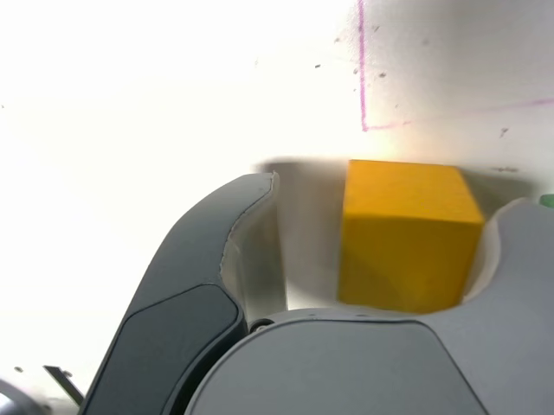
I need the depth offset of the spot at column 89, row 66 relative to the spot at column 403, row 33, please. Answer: 1.3 inches
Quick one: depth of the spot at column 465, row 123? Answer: 4.7 inches
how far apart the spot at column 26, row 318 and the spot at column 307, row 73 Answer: 11.6 inches
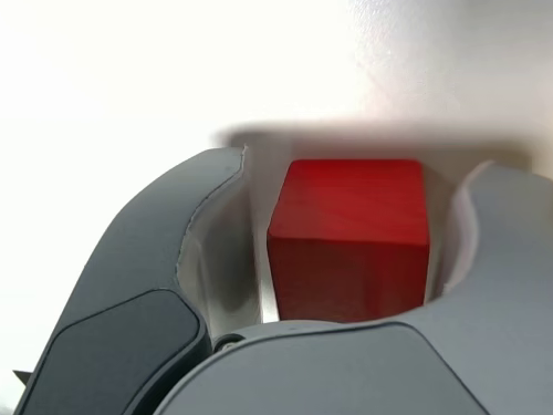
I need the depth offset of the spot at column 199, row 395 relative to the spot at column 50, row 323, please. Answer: -7.1 inches
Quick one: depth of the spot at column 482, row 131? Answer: 5.0 inches
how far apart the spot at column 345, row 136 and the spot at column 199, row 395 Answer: 3.8 inches
